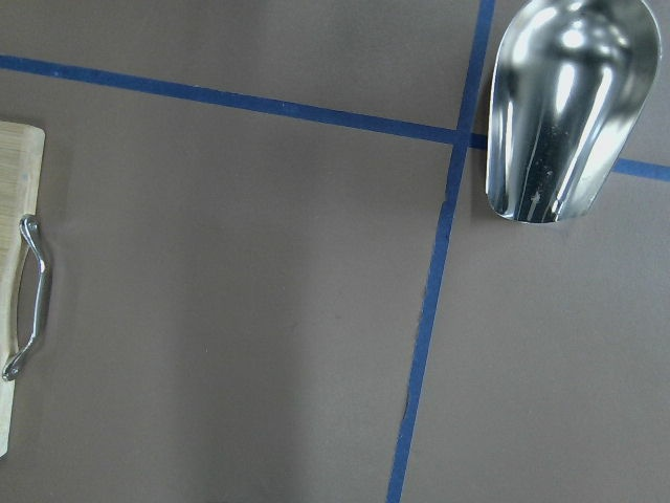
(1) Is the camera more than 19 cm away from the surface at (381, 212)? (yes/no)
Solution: Yes.
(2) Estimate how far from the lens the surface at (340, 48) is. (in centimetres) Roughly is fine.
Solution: ~33 cm.
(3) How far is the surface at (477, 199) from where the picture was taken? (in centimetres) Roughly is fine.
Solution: ~34 cm.
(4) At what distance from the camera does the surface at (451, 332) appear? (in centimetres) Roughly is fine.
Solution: ~35 cm.
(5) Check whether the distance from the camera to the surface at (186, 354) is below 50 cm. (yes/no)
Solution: Yes.
